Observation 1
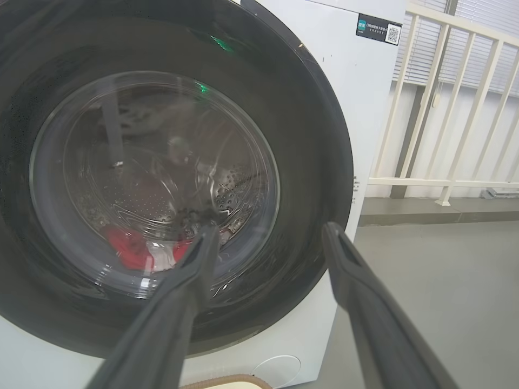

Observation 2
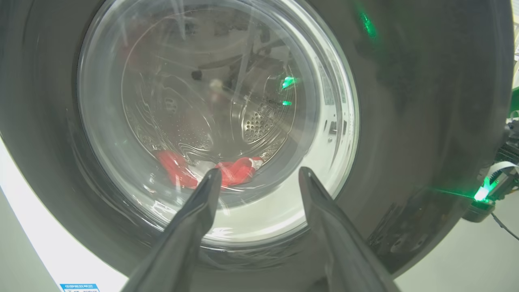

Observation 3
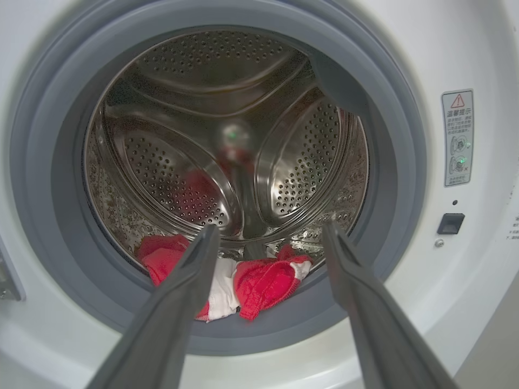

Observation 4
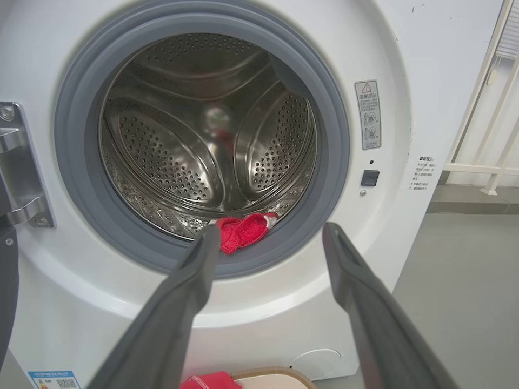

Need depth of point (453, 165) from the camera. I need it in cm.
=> 138.9 centimeters
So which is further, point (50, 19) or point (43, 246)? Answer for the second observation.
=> point (43, 246)
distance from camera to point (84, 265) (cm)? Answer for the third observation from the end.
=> 33.6 centimeters
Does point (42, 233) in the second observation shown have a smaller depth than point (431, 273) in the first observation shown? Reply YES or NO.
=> YES
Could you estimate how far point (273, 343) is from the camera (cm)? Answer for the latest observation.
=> 43.8 centimeters
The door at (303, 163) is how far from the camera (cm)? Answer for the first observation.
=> 34.0 centimeters
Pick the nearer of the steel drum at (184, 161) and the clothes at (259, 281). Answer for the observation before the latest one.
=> the clothes
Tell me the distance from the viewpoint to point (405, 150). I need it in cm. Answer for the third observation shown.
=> 20.5 centimeters
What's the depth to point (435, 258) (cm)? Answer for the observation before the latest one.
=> 25.7 centimeters
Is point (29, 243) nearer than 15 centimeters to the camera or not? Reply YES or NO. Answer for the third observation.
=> NO
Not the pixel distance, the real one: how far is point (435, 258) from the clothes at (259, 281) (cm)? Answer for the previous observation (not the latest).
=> 19.6 centimeters
